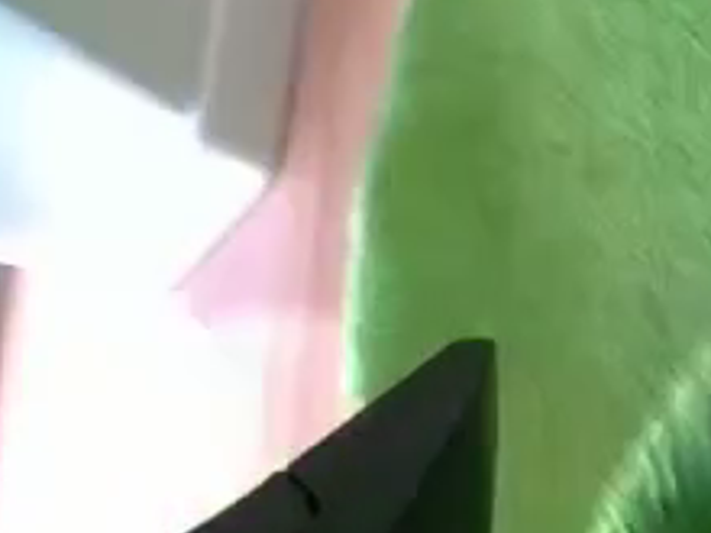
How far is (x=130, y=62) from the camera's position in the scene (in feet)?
0.815

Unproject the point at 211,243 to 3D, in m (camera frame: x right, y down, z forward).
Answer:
(-0.036, -0.006, 0.293)

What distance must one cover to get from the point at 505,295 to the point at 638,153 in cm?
3.4

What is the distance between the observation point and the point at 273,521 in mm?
70

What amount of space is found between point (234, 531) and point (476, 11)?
0.148 metres

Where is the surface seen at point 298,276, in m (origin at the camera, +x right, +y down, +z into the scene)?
(-0.012, 0.002, 0.253)

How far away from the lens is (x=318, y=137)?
25.8 cm

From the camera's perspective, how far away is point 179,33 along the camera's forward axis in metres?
0.259

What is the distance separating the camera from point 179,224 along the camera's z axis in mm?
285

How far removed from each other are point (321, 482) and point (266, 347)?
7.31 inches

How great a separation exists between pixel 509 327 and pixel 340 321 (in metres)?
0.063

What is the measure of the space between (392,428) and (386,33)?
0.171m

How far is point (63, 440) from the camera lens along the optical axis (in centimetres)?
35.8

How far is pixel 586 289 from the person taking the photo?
0.550 feet

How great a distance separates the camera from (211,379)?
28.1 centimetres

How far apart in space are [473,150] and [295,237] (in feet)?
0.251

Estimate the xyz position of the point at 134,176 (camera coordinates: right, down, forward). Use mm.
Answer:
(-52, -22, 269)

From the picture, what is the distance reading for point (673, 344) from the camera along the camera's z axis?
0.498ft
